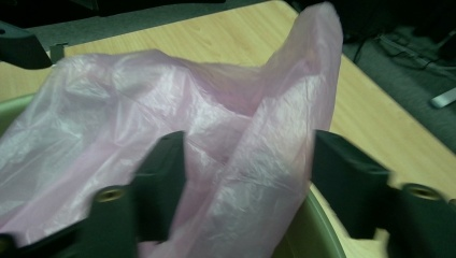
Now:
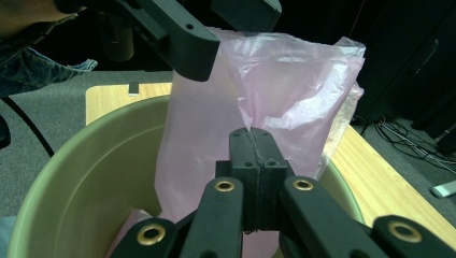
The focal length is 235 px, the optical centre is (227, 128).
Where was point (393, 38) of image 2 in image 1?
out of view
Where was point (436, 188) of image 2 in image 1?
[435, 99]
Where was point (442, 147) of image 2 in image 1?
[445, 52]
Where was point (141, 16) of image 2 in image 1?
moved
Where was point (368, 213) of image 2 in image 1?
hidden
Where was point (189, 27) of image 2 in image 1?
moved
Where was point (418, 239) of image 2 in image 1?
on the gripper
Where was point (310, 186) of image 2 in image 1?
on the gripper
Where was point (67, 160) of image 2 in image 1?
out of view
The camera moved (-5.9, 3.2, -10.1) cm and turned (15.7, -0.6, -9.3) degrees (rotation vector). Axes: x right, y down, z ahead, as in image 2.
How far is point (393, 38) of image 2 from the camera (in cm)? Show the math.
Same point in image 1: out of view, so can't triangulate
Depth ≈ 132.6 cm
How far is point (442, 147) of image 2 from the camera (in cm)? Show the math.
Same point in image 1: (445, 52)
Lens distortion: small
Corrected for the turn = (445, 52) rotated by (-15.7, 0.6, 9.3) degrees = (447, 153)
Disparity in y = 153 − 147 = 6 px, too small to triangulate
Depth ≈ 175.5 cm
